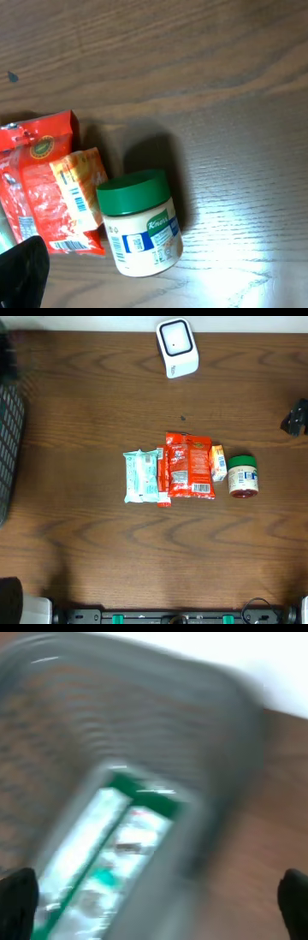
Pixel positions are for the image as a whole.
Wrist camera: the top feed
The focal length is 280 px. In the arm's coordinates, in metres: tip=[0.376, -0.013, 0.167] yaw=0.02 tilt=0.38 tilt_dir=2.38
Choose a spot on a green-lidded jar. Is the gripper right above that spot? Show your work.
Green-lidded jar: at (138, 233)
Where the gripper would land: (232, 159)
Offset right in the image ≈ -0.070 m
Offset up in the image ≈ -0.055 m
Image right, in the arm's axes = (cos(yaw), sin(yaw)) = (cos(0.02), sin(0.02)) = (1.000, 0.020)
Image up, in the arm's axes = (-sin(yaw), cos(yaw)) = (-0.020, 1.000)
Move = offset right · image right + offset up · image up = -0.070 · (1.000, 0.020) + (-0.055) · (-0.020, 1.000) = (-0.069, -0.056) m
Target = tip + move = (0.376, -0.013) + (-0.069, -0.056) = (0.307, -0.069) m
Distance to move = √((-0.069)² + (-0.056)²) = 0.089 m
Lined up (within 0.02 m)? 0.089 ≥ 0.02, so no
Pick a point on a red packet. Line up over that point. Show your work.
Red packet: at (37, 181)
Where the gripper would land: (232, 159)
Offset right in the image ≈ -0.192 m
Offset up in the image ≈ -0.027 m
Image right, in the arm's axes = (cos(yaw), sin(yaw)) = (cos(0.02), sin(0.02)) = (1.000, 0.020)
Image up, in the arm's axes = (-sin(yaw), cos(yaw)) = (-0.020, 1.000)
Move = offset right · image right + offset up · image up = -0.192 · (1.000, 0.020) + (-0.027) · (-0.020, 1.000) = (-0.191, -0.031) m
Target = tip + move = (0.376, -0.013) + (-0.191, -0.031) = (0.185, -0.044) m
Distance to move = √((-0.191)² + (-0.031)²) = 0.193 m
Already lined up (within 0.02 m)? 0.193 ≥ 0.02, so no
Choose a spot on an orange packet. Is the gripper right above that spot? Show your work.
Orange packet: at (80, 192)
Where the gripper would land: (232, 159)
Offset right in the image ≈ -0.133 m
Offset up in the image ≈ -0.029 m
Image right, in the arm's axes = (cos(yaw), sin(yaw)) = (cos(0.02), sin(0.02)) = (1.000, 0.020)
Image up, in the arm's axes = (-sin(yaw), cos(yaw)) = (-0.020, 1.000)
Move = offset right · image right + offset up · image up = -0.133 · (1.000, 0.020) + (-0.029) · (-0.020, 1.000) = (-0.132, -0.032) m
Target = tip + move = (0.376, -0.013) + (-0.132, -0.032) = (0.244, -0.045) m
Distance to move = √((-0.132)² + (-0.032)²) = 0.136 m
Lined up (within 0.02 m)? 0.136 ≥ 0.02, so no
